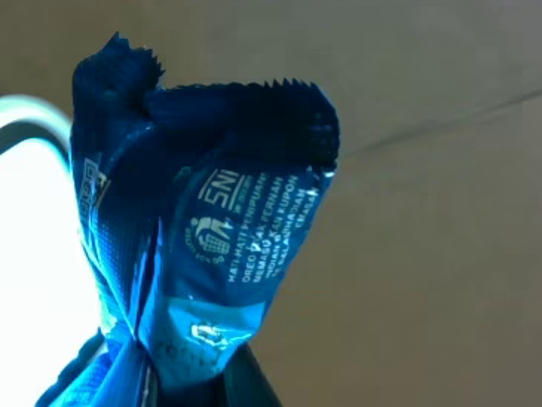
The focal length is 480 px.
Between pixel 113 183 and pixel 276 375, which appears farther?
pixel 276 375

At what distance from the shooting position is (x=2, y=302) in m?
0.120

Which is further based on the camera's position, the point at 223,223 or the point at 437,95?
the point at 437,95

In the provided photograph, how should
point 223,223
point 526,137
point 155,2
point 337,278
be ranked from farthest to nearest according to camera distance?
point 337,278
point 526,137
point 155,2
point 223,223

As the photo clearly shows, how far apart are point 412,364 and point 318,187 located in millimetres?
232

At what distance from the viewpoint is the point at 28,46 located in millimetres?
197

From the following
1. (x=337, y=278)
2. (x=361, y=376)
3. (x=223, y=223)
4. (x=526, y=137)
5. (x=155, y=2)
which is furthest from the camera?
(x=361, y=376)

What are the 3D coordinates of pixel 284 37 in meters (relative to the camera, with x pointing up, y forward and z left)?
(0.066, 0.192, -0.005)

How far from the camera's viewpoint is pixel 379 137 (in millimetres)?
211

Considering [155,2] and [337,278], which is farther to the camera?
[337,278]

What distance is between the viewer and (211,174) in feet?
0.231

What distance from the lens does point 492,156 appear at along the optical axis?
8.35 inches

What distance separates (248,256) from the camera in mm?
73

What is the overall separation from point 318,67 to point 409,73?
0.034 metres

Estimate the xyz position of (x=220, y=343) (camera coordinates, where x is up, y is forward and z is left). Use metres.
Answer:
(-0.022, 0.076, 0.008)

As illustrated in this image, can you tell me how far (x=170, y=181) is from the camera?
74 millimetres

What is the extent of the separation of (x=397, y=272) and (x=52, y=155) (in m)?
0.172

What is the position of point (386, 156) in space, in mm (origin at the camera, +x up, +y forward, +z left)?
(20, 215, -48)

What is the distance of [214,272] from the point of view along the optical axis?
0.073 meters

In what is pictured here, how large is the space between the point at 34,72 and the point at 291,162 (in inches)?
7.12

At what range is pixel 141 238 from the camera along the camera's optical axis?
0.250 feet
